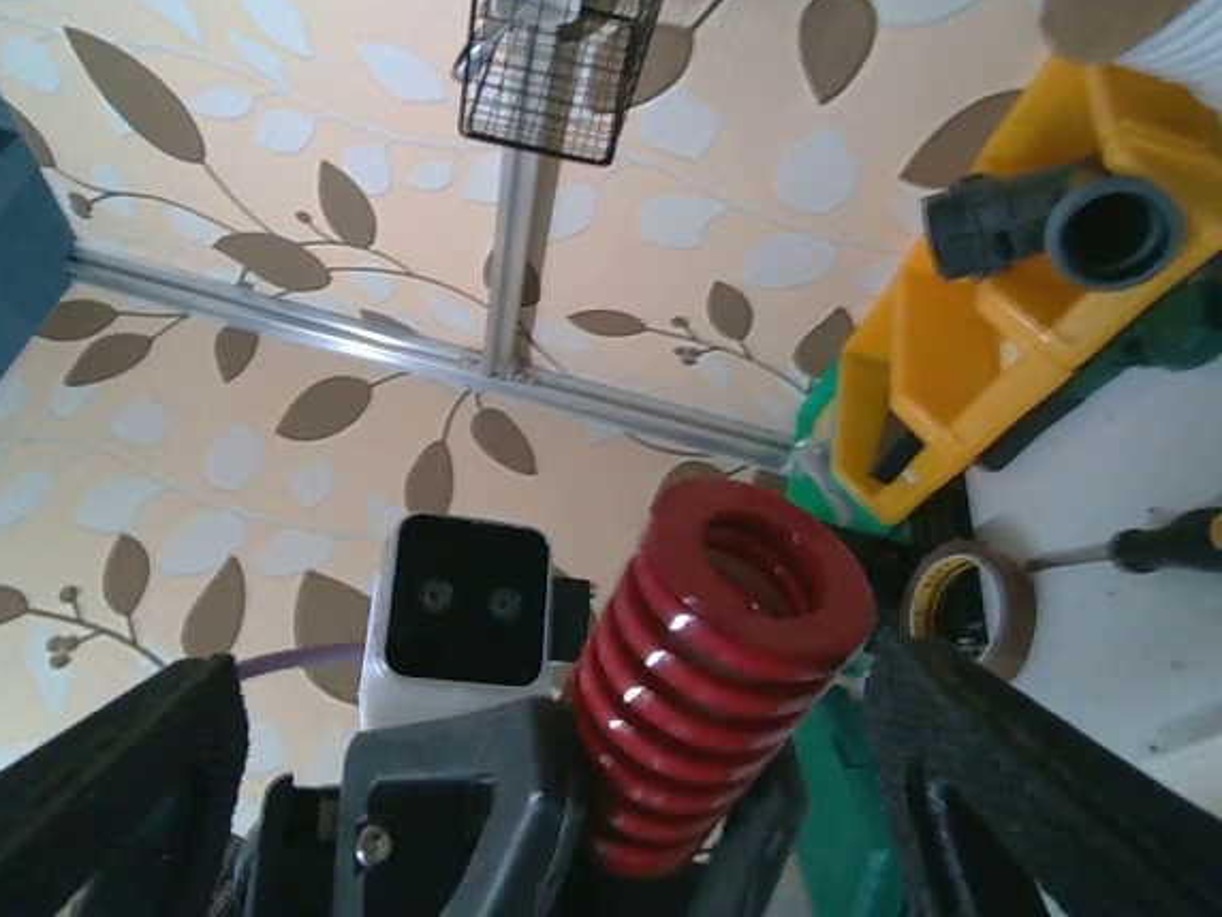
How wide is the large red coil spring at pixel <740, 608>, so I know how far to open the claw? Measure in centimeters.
3 centimeters
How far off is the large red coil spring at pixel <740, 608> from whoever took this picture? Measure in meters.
0.10 meters
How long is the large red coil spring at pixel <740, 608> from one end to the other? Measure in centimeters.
5 centimeters
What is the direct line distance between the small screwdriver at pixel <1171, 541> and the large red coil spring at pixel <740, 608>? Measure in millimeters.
402 millimeters
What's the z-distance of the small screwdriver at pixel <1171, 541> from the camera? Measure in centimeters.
39 centimeters
